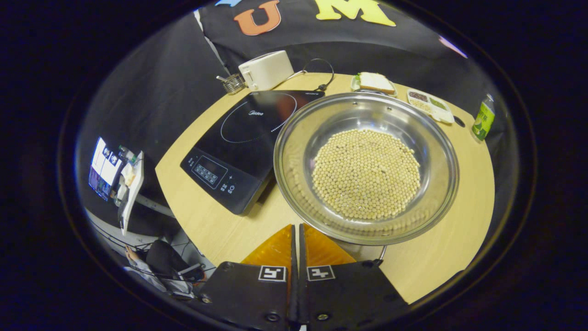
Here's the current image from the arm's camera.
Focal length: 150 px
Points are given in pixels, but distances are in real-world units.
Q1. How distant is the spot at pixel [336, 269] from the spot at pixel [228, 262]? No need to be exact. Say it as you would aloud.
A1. six centimetres

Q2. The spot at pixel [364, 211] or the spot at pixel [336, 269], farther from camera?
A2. the spot at pixel [364, 211]

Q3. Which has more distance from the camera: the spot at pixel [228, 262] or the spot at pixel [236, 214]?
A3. the spot at pixel [236, 214]

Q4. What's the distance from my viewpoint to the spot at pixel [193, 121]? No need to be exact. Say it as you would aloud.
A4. seventy-nine centimetres

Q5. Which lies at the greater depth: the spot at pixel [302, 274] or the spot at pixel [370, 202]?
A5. the spot at pixel [370, 202]

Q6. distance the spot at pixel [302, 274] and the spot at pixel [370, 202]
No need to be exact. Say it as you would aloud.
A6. seventeen centimetres

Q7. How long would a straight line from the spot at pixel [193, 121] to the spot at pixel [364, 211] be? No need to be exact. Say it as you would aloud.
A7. one hundred nine centimetres

